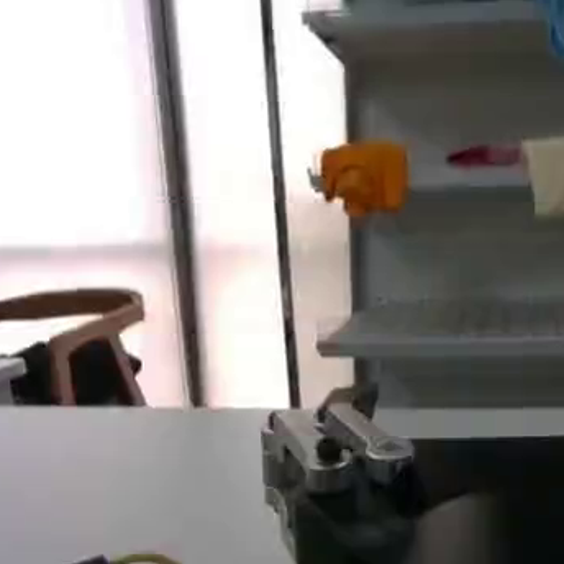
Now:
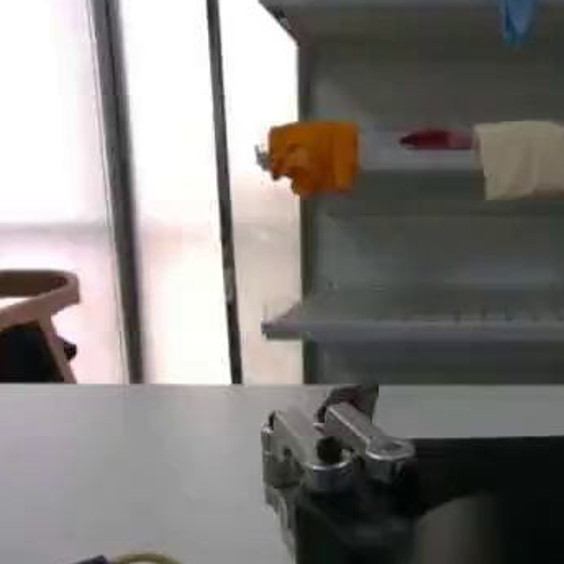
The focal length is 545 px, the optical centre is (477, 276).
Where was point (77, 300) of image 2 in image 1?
[142, 318]
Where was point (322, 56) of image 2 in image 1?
[369, 78]
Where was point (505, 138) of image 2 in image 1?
[555, 154]
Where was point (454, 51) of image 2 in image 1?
[499, 68]
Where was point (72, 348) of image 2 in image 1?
[138, 364]
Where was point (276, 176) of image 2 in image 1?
[328, 197]
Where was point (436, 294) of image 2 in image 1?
[485, 309]
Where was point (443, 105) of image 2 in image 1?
[488, 121]
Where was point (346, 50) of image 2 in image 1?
[393, 70]
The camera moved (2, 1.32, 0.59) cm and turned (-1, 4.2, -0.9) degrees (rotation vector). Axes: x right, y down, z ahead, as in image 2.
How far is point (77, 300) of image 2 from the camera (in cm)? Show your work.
Match in image 1: (142, 318)
Lens distortion: small
Without the rotation = (142, 318) rotated by (1, -4.2, 0.9) degrees = (84, 304)
Shift in x = 84 - 77 = 7 px, too small to triangulate
Depth ≈ 160.9 cm
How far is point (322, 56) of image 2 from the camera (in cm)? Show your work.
Match in image 1: (369, 78)
Lens distortion: small
Without the rotation = (369, 78) rotated by (1, -4.2, 0.9) degrees = (329, 62)
Shift in x = 329 - 322 = 7 px, too small to triangulate
Depth ≈ 147.4 cm
